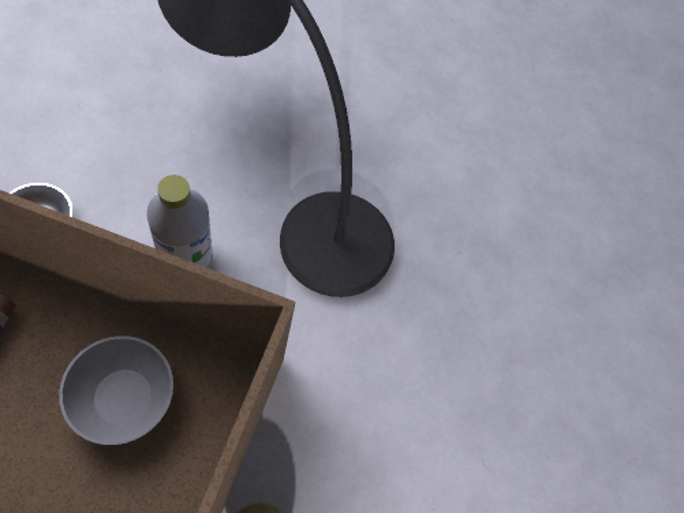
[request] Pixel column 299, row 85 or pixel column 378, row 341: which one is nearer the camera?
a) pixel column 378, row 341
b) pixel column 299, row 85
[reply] a
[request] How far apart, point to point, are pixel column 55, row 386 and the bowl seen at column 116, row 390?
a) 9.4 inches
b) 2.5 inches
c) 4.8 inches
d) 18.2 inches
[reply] b
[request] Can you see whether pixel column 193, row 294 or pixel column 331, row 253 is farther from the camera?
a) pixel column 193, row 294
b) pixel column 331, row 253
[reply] b
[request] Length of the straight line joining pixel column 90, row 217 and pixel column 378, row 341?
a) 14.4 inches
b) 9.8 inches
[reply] a
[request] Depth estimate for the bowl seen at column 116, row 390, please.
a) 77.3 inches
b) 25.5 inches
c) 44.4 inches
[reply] b
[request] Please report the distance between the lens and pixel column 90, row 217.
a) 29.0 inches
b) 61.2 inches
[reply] a
